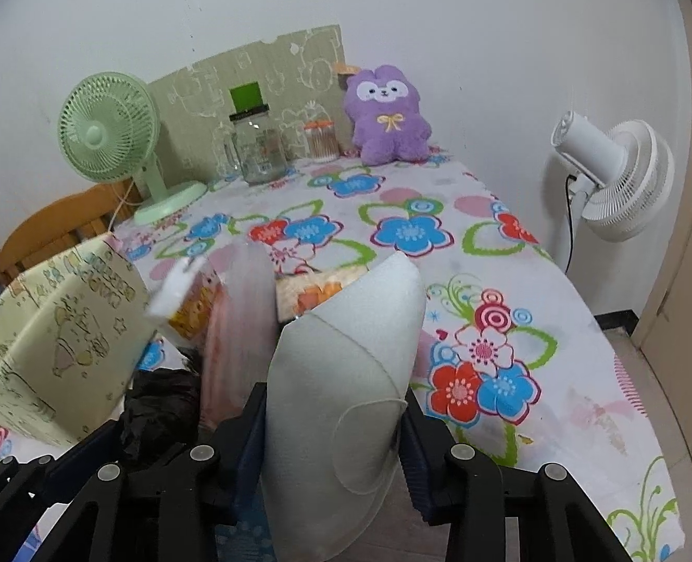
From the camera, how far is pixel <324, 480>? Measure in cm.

8.0 centimeters

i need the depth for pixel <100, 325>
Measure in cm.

18.4 centimeters

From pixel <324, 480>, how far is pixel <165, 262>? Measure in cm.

37.6 centimeters

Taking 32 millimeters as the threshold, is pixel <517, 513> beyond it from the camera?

yes

